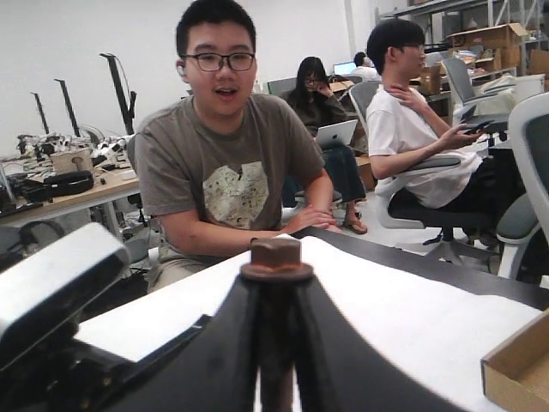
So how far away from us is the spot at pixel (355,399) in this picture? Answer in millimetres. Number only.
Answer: 62
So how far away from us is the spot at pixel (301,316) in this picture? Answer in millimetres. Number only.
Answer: 96
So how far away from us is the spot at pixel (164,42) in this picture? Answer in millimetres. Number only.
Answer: 5079
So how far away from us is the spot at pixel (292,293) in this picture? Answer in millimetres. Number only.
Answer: 104
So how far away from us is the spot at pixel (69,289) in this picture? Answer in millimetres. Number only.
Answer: 184
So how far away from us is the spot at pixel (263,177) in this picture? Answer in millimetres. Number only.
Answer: 1098
